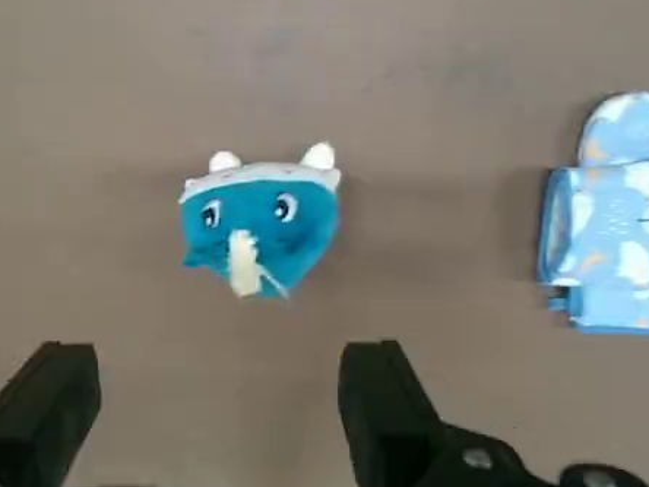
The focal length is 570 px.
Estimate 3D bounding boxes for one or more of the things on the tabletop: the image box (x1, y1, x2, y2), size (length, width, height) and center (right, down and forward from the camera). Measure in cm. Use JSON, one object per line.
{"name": "blue plush toy", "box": [180, 143, 341, 297], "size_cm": [13.8, 10.4, 19.5], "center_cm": [-5.5, -3.0, 53.3]}

